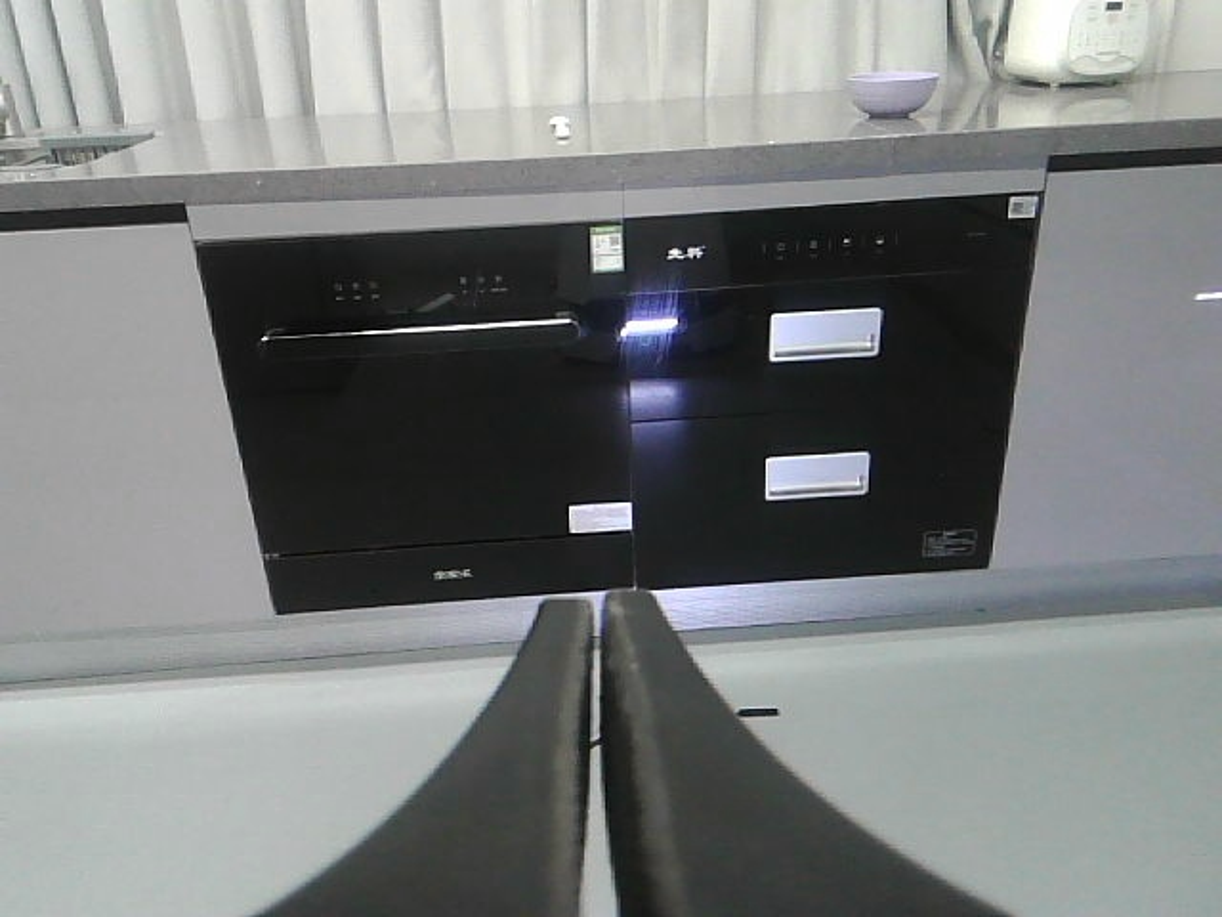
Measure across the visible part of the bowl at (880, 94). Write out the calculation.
True size ≈ 11.1 cm
Edge pixels: (850, 94), (930, 94)
Apparent size = 930 - 850 = 80 px
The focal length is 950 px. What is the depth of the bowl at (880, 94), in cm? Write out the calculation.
Distance = focal length * true size / apparent size = 950 * 11.1 / 80 = 131.8 cm
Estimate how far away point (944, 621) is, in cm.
161.5
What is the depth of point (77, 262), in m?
1.272
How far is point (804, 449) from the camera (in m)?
1.466
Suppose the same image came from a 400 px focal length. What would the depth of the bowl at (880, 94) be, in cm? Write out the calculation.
Distance = focal length * true size / apparent size = 400 * 11.1 / 80 = 55.5 cm
